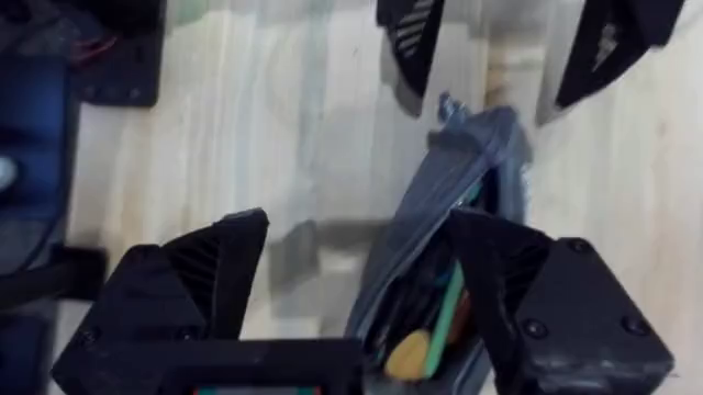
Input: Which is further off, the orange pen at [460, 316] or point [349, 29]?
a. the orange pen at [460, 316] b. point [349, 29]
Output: b.
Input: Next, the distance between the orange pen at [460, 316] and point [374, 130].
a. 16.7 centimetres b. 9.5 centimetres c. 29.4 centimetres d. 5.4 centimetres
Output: a.
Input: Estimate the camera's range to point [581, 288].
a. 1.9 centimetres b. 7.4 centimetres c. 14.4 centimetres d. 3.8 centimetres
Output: c.
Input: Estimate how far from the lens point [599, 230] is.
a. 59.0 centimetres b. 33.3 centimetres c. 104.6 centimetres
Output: b.
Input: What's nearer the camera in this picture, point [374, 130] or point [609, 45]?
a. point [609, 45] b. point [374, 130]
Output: a.
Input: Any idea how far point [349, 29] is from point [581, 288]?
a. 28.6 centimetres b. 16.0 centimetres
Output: a.
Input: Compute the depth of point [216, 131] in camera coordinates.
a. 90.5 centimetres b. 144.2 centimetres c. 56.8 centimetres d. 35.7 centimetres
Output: d.
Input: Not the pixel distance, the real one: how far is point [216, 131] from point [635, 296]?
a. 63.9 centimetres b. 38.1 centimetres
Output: b.
